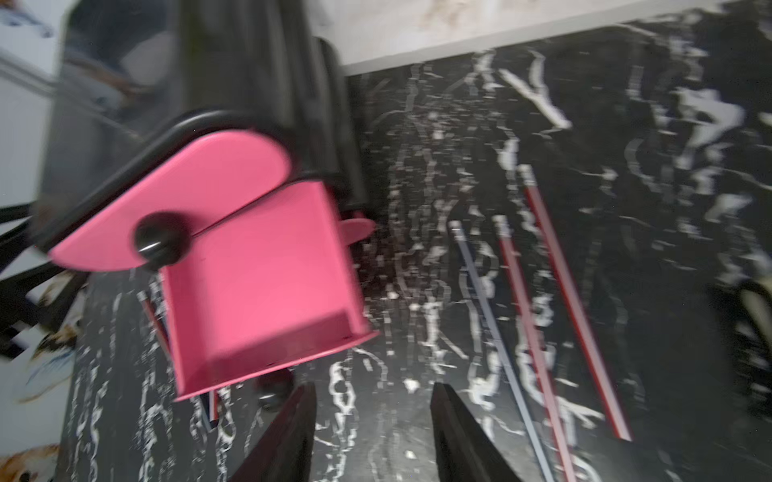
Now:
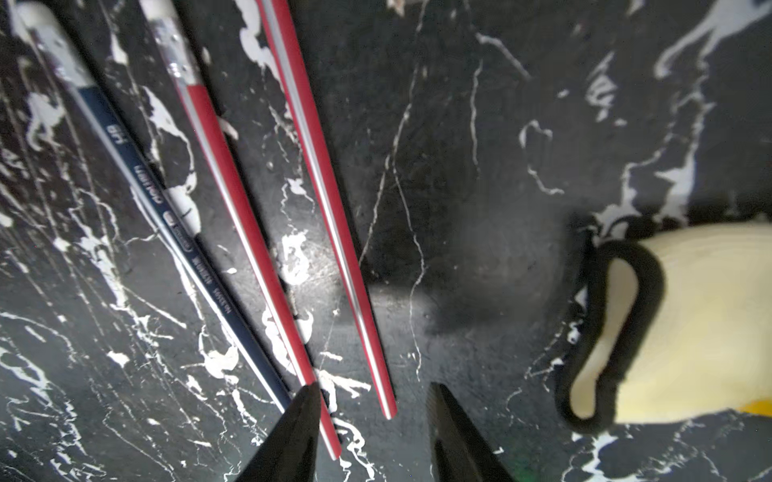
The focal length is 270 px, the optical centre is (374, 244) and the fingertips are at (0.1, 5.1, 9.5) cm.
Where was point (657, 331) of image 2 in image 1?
out of view
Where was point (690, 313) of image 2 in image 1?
out of view
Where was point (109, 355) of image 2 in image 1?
[405, 382]
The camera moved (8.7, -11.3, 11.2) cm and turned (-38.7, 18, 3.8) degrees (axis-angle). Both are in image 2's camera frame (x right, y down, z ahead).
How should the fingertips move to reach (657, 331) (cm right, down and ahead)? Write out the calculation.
In image 1: out of view, so can't triangulate
Estimated depth ≈ 7.8 cm
Right of the camera ≈ 8.2 cm
Down from the camera ≈ 2.3 cm
From the fingertips = (right, down, depth) - fingertips = (8.2, 2.3, 7.8) - (0.1, 5.1, 9.5) = (8.1, -2.8, -1.7) cm
Between the fingers? no
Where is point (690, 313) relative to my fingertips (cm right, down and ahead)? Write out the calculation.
In image 1: out of view, so can't triangulate
Estimated depth ≈ 7.7 cm
Right of the camera ≈ 9.0 cm
Down from the camera ≈ 1.8 cm
From the fingertips = (right, down, depth) - fingertips = (9.0, 1.8, 7.7) - (0.1, 5.1, 9.5) = (8.9, -3.3, -1.8) cm
Between the fingers? no
